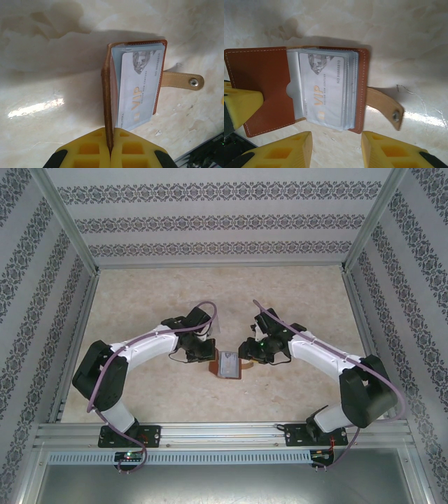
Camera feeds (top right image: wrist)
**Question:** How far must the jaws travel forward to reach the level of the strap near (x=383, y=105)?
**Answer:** 5.0 cm

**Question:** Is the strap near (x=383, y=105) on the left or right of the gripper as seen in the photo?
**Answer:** right

